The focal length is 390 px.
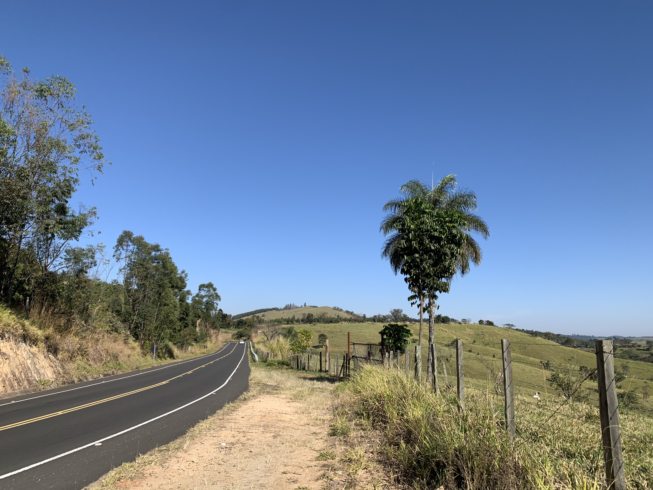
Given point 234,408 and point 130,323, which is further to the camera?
point 130,323

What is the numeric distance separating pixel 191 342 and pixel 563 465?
239ft

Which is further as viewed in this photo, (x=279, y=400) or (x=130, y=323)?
(x=130, y=323)

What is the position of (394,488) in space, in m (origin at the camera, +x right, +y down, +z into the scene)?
(0.92, 3.29, 5.33)

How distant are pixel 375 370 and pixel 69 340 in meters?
19.1

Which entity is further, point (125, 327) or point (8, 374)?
point (125, 327)

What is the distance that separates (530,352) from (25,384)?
2301 inches

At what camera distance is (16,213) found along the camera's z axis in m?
18.9

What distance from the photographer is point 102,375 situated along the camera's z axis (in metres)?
23.3

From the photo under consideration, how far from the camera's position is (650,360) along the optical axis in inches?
512

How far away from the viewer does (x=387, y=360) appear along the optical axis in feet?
51.0

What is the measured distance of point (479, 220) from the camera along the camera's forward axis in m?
23.3

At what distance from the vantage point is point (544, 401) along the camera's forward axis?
31.4 feet

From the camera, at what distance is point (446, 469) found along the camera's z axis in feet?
16.3

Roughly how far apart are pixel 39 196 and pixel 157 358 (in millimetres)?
27452

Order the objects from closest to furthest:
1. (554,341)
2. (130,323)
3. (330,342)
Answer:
(130,323) < (554,341) < (330,342)

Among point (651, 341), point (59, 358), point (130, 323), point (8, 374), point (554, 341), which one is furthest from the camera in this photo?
point (554, 341)

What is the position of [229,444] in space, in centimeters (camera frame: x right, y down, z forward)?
(-206, 423, 838)

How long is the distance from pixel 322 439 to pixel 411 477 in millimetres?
3333

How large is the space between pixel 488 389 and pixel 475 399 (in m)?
0.39

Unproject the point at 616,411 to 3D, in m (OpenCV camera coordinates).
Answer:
(2.86, 1.65, 3.89)

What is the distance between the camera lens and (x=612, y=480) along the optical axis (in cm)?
379

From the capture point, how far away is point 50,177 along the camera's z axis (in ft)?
66.5
